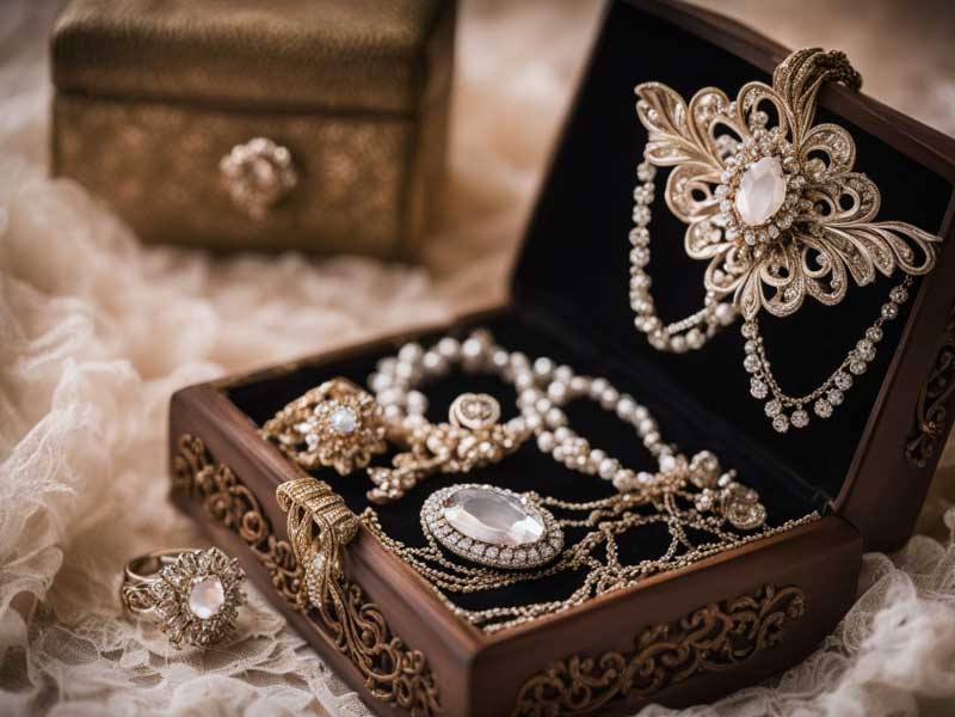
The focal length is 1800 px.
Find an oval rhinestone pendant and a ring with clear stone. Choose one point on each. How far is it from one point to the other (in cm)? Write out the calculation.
Oval rhinestone pendant: pixel (492, 526), depth: about 36.1 cm
Ring with clear stone: pixel (185, 593), depth: about 36.5 cm
Gap in the image plane: about 6.4 cm
Depth gap = 36.5 - 36.1 = 0.4 cm
Straight-line distance = sqrt(gap in the image plane^2 + depth gap^2) = sqrt(6.4^2 + 0.4^2) = 6.4 cm
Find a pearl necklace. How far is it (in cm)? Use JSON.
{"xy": [534, 420], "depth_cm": 40.6}
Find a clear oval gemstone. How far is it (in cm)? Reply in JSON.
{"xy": [492, 516], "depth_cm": 36.4}
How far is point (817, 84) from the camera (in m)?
0.365
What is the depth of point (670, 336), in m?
0.412
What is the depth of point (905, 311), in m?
0.360
